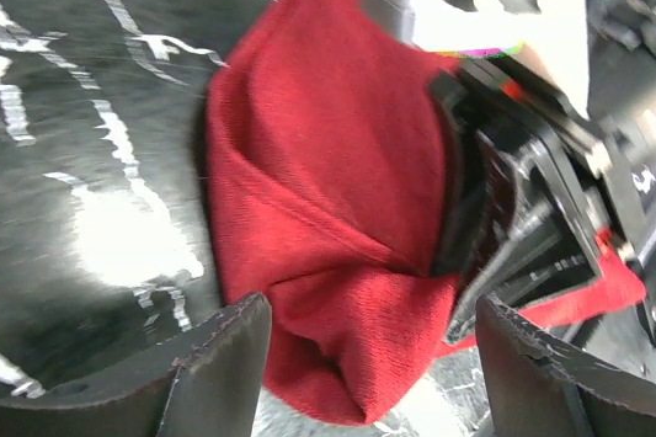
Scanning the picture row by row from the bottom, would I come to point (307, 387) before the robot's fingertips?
Yes.
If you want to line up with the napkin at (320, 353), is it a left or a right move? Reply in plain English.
The napkin at (320, 353)? left.
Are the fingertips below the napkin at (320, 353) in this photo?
No.
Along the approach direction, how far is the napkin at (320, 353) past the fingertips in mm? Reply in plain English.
About 11 millimeters, forward only.
